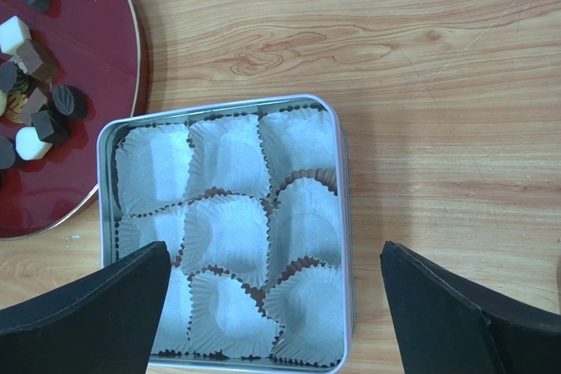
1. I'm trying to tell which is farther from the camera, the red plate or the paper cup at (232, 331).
red plate
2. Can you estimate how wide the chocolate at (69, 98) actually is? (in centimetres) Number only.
3.2
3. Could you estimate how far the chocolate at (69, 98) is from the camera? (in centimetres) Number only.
33.9
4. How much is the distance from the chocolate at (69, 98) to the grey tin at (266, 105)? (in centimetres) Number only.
19.5
